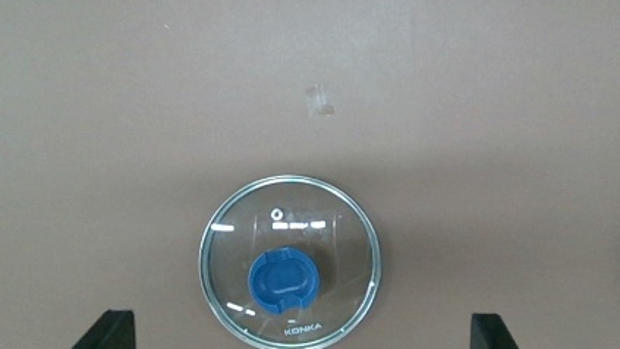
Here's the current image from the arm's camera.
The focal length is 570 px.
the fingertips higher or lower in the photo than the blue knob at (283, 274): lower
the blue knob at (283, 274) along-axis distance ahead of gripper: 32 cm
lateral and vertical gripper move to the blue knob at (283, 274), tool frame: 4 cm left, 11 cm down
